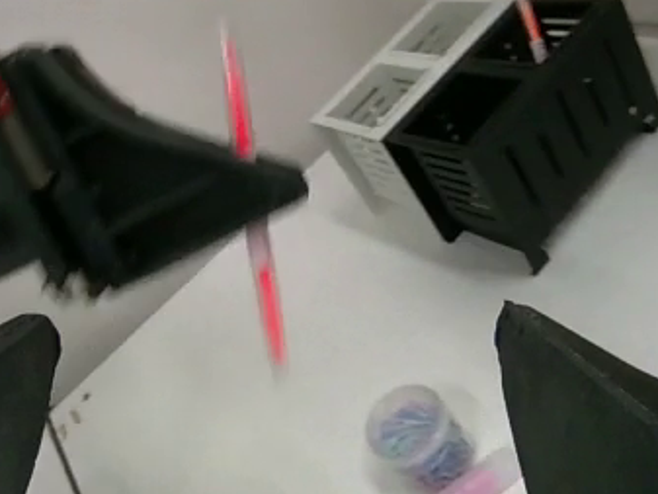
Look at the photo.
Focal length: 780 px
Which sits closer to the camera, pixel column 84, row 442 or pixel column 551, row 436, in this frame?

pixel column 551, row 436

Check: pixel column 436, row 340 nearer than 30 cm to camera?

no

How far back from the lens is pixel column 483, row 10 in centimetres?

70.2 cm

What's the depth of pixel column 295, row 448 in this frame in centimetres?

62.6 cm

Would pixel column 617, row 159 be more than 120 cm from the camera in this shot?

no

I'd like the distance from the camera to pixel column 452, row 186. [centimetres]

62.8 cm

